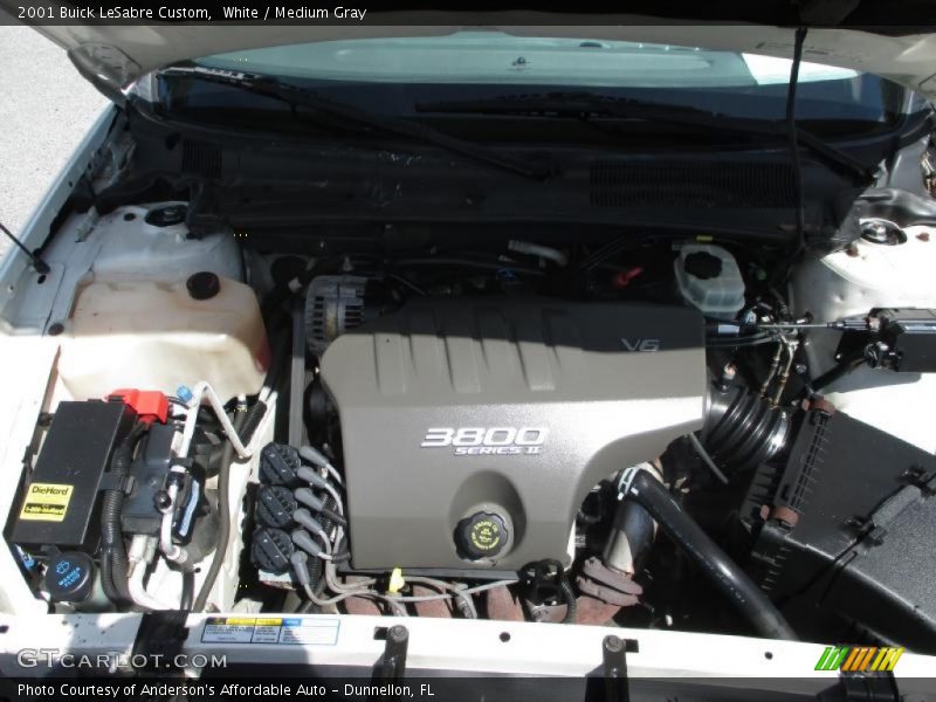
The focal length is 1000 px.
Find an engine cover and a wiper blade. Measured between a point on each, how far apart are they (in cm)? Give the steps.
Engine cover: at (503, 422), depth ~ 147.6 cm
Wiper blade: at (645, 114), depth ~ 169.9 cm
Offset across the image ~ 56.9 cm
Depth offset = 169.9 - 147.6 = 22.3 cm
Straight-line distance = sqrt(offset across the image**2 + depth offset**2) = sqrt(56.9**2 + 22.3**2) = 61.1 cm
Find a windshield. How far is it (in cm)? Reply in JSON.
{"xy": [571, 73], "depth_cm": 176.3}
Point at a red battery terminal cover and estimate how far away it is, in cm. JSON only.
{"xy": [144, 404], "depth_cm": 151.8}
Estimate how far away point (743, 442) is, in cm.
160.1
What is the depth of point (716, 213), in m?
1.667
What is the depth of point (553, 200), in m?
1.667
